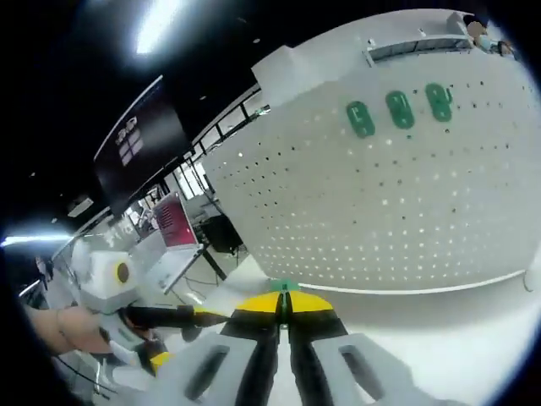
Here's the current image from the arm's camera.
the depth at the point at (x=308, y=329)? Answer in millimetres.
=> I'd estimate 63 millimetres.
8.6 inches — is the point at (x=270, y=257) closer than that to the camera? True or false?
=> False
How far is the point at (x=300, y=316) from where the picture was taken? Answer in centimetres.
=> I'd say 7.3 centimetres.
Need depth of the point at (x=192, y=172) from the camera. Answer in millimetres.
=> About 4797 millimetres.
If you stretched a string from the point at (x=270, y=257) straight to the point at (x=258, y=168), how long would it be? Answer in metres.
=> I get 0.226 metres.
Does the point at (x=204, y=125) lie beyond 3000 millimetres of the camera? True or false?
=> True
